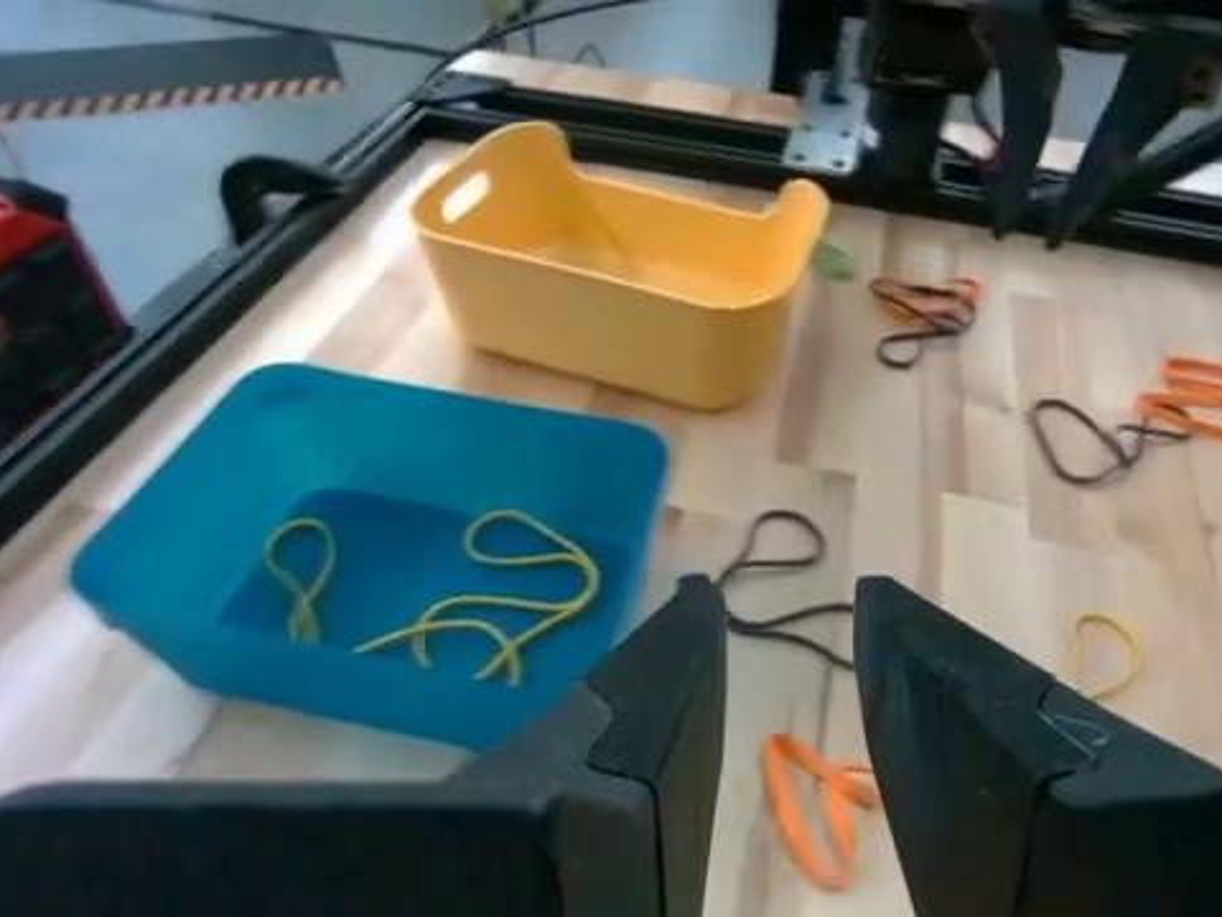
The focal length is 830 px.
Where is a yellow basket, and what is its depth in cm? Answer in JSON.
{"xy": [543, 230], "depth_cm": 52.3}
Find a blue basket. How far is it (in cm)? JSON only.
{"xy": [390, 459], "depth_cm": 37.1}
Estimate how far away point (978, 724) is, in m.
0.07
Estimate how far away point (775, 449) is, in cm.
42.9
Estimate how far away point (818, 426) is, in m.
0.44
